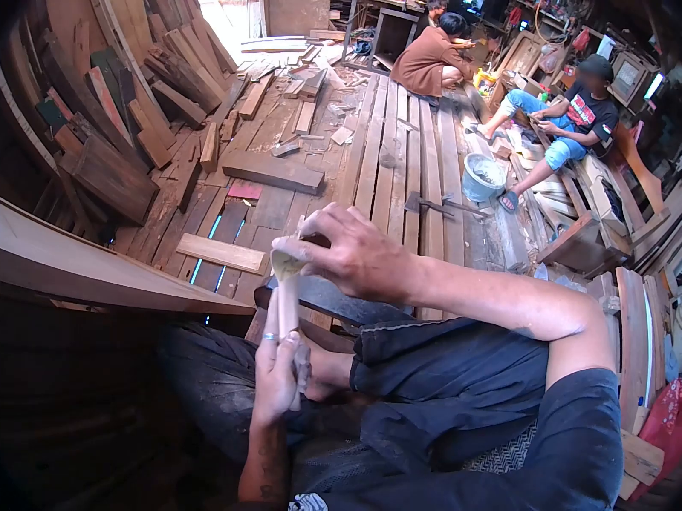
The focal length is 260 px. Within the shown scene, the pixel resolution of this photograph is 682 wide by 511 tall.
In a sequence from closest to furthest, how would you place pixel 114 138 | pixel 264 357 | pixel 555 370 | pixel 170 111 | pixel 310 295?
1. pixel 555 370
2. pixel 264 357
3. pixel 310 295
4. pixel 114 138
5. pixel 170 111

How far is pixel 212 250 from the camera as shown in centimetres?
106.5

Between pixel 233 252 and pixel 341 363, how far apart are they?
80.2 centimetres

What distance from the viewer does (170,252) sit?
1.083 meters

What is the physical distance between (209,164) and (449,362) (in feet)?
4.764

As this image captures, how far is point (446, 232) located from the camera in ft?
3.900

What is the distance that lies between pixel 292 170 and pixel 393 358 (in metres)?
1.116

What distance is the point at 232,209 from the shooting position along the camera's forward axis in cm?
125.1

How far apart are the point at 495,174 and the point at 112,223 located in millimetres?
2275

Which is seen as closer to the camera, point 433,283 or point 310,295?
point 433,283

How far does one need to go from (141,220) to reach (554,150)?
228.0 cm

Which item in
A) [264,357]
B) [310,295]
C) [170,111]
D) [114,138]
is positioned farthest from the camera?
[170,111]

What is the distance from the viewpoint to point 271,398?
0.955ft

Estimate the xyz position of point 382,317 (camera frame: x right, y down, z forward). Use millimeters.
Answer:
(70, 105, 431)

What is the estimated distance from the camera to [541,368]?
0.215 metres

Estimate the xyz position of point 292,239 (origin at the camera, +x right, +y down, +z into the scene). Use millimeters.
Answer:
(-54, -18, 288)

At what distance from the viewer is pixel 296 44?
205.9cm

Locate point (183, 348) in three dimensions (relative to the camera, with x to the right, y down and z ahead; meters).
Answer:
(-0.313, 0.185, 0.427)

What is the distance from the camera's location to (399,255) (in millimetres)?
284

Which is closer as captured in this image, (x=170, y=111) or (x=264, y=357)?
(x=264, y=357)

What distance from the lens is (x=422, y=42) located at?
1345 mm

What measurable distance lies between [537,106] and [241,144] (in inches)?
77.30
